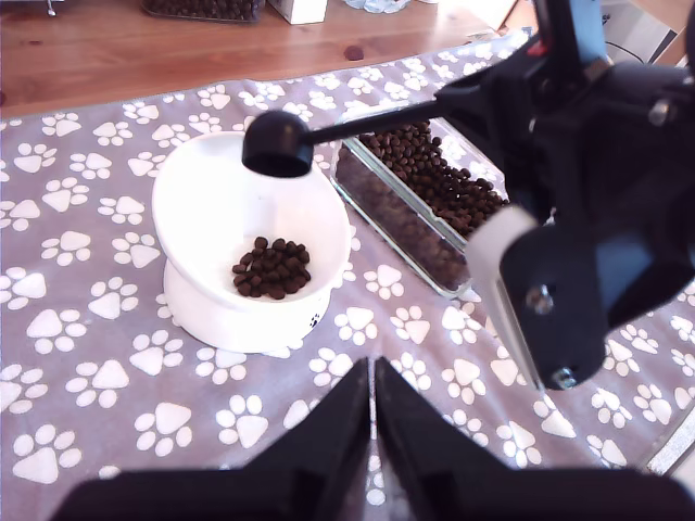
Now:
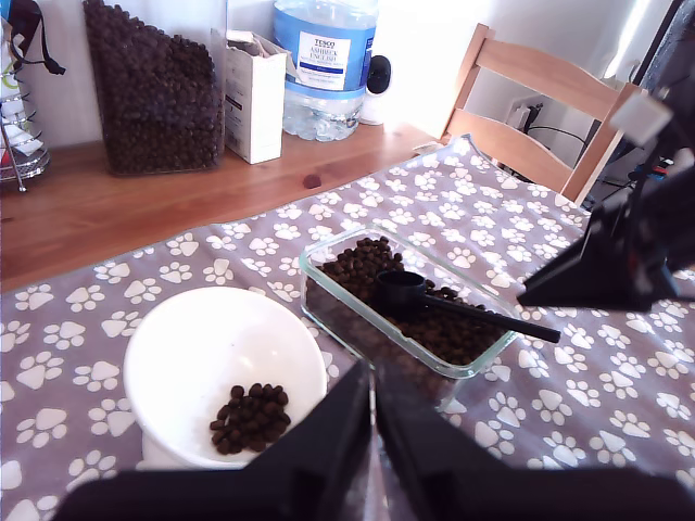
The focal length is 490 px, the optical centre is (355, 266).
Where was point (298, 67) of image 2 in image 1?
out of view
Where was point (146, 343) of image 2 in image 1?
[176, 175]
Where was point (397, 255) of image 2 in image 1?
[437, 139]
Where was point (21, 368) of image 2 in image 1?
[46, 190]
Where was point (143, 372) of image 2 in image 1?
[172, 203]
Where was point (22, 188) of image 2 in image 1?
[51, 12]
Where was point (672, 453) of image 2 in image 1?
[674, 371]
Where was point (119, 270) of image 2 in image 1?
[148, 112]
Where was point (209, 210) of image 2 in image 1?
[243, 65]
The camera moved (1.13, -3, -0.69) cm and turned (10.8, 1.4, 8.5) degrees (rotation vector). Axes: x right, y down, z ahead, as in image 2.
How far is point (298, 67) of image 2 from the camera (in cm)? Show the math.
Same point in image 1: out of view, so can't triangulate
Depth by eye ≈ 70.8 cm
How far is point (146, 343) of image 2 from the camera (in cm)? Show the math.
Same point in image 1: (176, 175)
Lens distortion: small
Corrected for the turn = (176, 175) rotated by (-10.8, -1.4, -8.5) degrees = (160, 296)
Disparity in y = 296 - 343 = -47 px
Pixels from centre = 296 - 266 = 30 px
Depth = (focal length · move down - pixels from centre · move ahead) / disparity = (490 · (-3) - 30 · (-0.69)) / (-47) = (-1470 - (-20.7)) / (-47) = -1449.3 / (-47) = 30.8 cm
